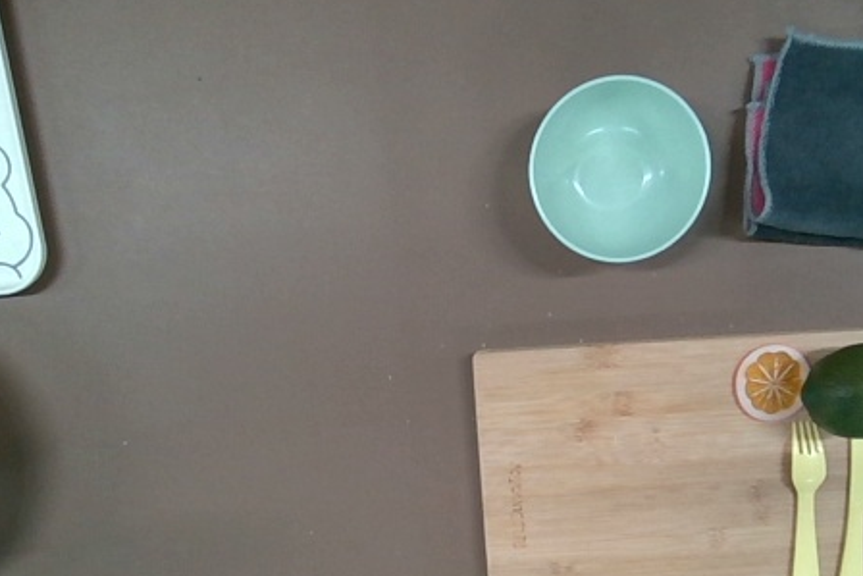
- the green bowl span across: 12 cm
